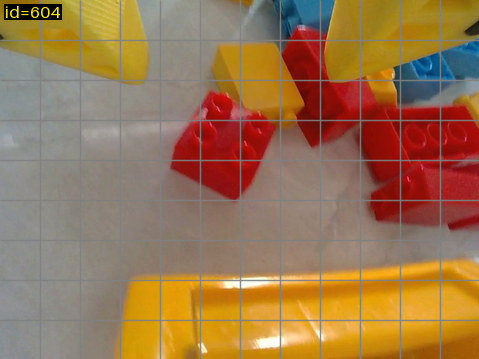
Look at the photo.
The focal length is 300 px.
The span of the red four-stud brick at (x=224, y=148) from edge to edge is 1.2 inches.
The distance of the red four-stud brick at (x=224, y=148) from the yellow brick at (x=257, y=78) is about 1.8 inches.
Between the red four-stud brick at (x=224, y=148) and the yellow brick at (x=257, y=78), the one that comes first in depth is the red four-stud brick.
